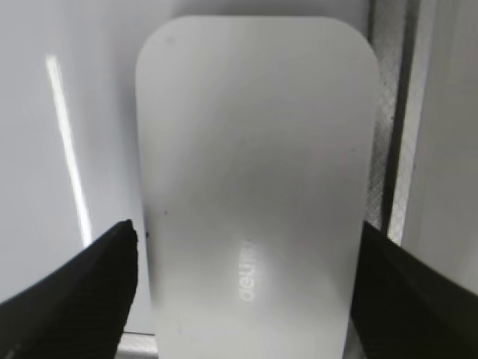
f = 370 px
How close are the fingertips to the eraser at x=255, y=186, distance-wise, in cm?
~3.2 cm.
